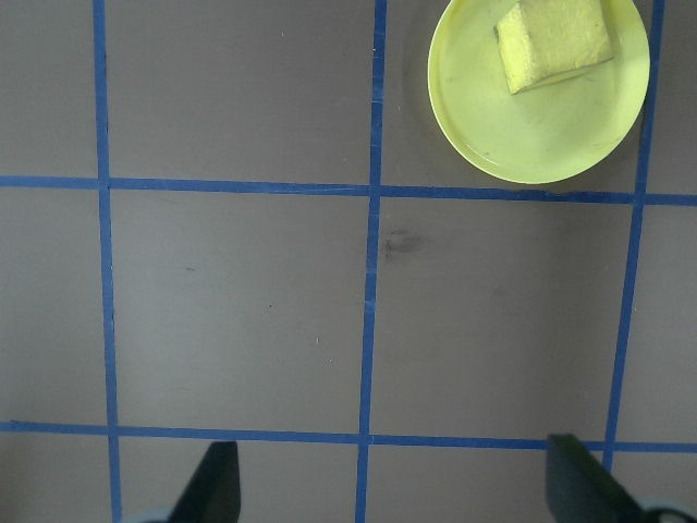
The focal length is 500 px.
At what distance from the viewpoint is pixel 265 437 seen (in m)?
0.489

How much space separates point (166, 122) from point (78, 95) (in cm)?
7.9

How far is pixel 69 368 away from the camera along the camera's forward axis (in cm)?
47.9

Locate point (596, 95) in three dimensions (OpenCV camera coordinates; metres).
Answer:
(0.210, -0.143, 0.433)

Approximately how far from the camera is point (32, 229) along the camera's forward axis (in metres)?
0.458

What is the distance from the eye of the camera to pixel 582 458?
0.419 ft

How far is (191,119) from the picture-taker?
1.448ft

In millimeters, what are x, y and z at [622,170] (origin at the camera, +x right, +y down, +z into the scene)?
(239, -80, 446)

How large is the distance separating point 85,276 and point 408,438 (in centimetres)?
34.1

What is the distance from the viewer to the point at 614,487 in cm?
11.5

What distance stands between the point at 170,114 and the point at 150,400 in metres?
0.268

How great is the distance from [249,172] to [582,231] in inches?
11.95

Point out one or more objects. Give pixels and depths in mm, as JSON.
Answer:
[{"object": "yellow block", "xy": [553, 43], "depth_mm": 371}]

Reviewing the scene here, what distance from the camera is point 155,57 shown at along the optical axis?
433mm

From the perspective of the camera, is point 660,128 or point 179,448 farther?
point 179,448

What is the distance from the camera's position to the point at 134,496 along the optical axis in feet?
1.643

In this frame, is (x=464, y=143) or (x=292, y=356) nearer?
(x=464, y=143)

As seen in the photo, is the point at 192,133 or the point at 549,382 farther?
the point at 549,382
